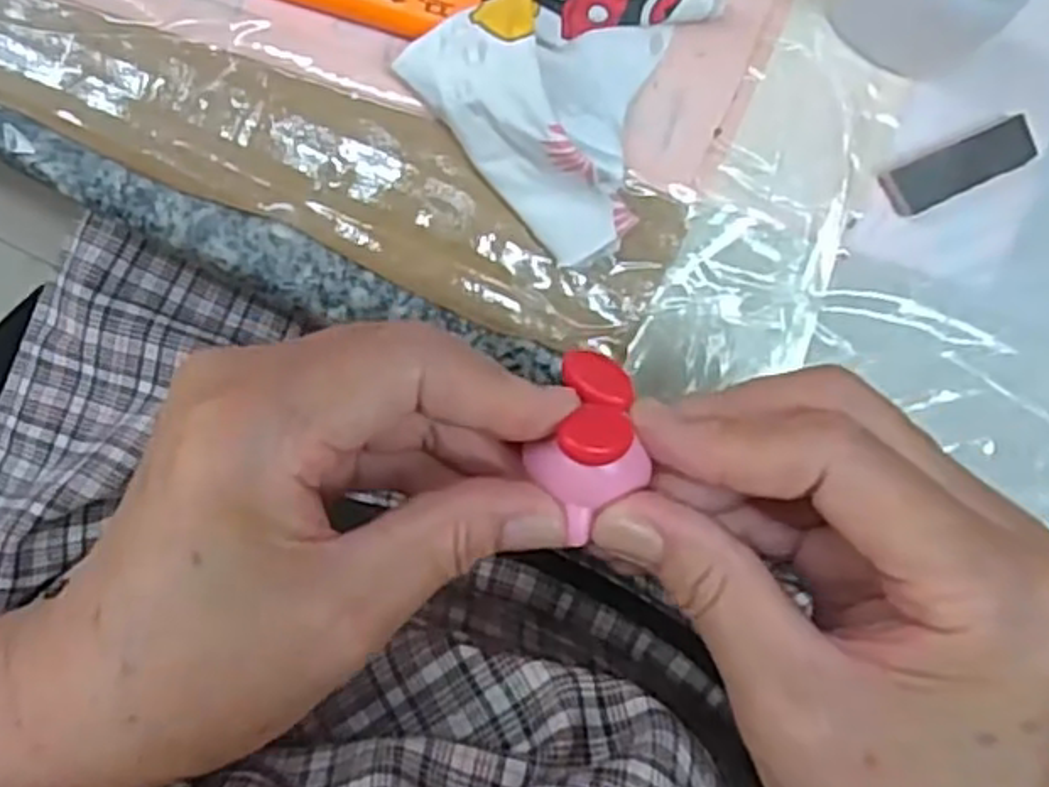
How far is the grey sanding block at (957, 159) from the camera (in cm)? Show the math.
Edges: (886, 198), (1030, 132)
Real span ≈ 4.6 cm
Span in pixels = sqrt((1030 - 886)^2 + (198 - 132)^2) = 158 px
Focal length ≈ 960 px
Distance from the camera = focal length * real span / span in pixels = 960 * 4.6 / 158 = 27.9 cm
